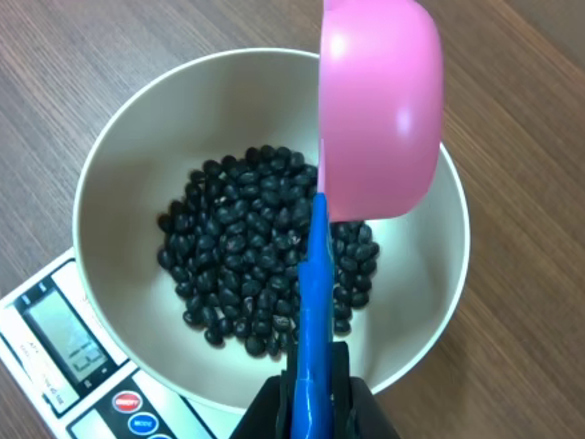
Q1. length the display at column 59, row 324 please
I need it in centimeters. Tell me briefly.
A1. Around 5.0 cm, longest side.

Q2. Let's figure out how wide the display at column 59, row 324 is. I need it in centimeters. Tell me briefly.
A2. My estimate is 1.8 cm.

